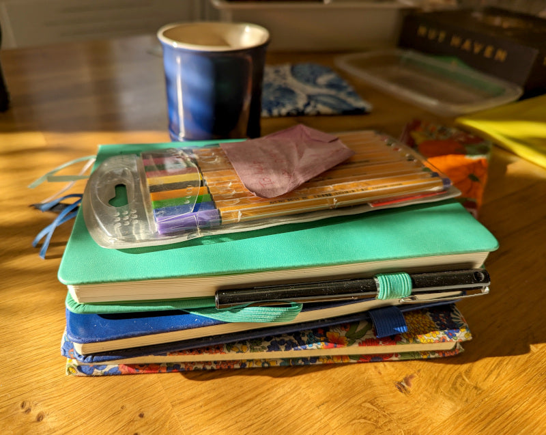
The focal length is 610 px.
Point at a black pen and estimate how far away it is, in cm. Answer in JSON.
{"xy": [350, 289], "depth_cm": 29.5}
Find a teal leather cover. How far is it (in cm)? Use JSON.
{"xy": [280, 244], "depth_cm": 30.2}
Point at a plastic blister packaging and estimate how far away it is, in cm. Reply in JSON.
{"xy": [229, 205], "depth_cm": 30.7}
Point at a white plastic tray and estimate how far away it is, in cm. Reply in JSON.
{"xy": [429, 80], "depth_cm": 60.0}
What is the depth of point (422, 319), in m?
0.320
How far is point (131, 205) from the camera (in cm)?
31.0
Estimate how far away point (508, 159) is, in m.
0.479
